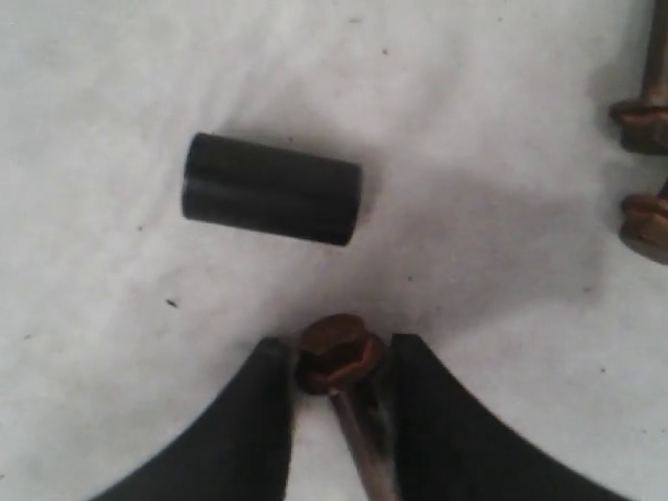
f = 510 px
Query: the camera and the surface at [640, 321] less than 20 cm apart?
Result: Yes
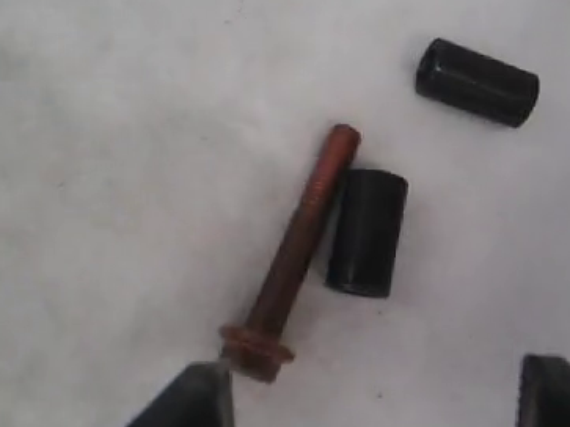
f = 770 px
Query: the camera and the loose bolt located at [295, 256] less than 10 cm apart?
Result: No
